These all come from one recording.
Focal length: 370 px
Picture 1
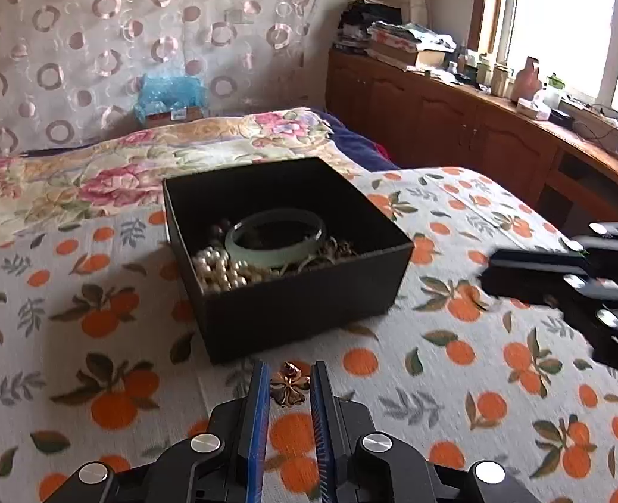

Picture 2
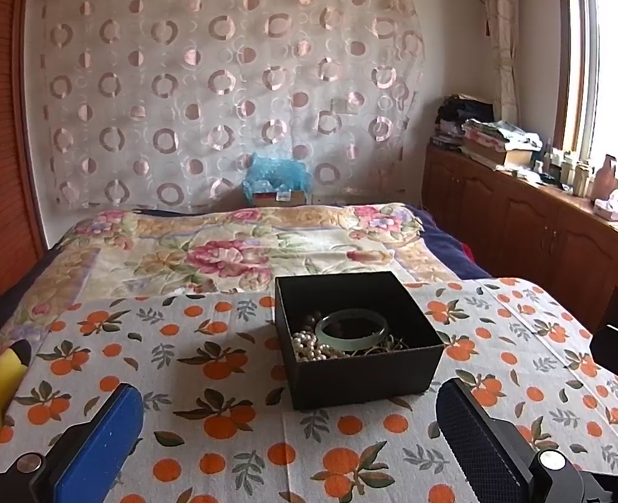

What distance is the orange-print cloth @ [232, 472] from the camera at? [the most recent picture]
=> Approximately 8.9 inches.
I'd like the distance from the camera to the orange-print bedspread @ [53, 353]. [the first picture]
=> Approximately 7.2 inches.
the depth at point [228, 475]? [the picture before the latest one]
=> Approximately 2.6 inches.
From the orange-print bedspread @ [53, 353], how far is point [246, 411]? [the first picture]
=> Approximately 6.9 inches.
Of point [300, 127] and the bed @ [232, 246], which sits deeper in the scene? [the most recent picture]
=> Point [300, 127].
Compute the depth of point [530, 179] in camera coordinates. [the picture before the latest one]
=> Approximately 47.0 inches.
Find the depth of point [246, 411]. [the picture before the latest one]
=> Approximately 3.4 inches.
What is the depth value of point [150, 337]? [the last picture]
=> Approximately 14.0 inches.
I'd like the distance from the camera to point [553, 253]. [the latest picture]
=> Approximately 52.3 inches.
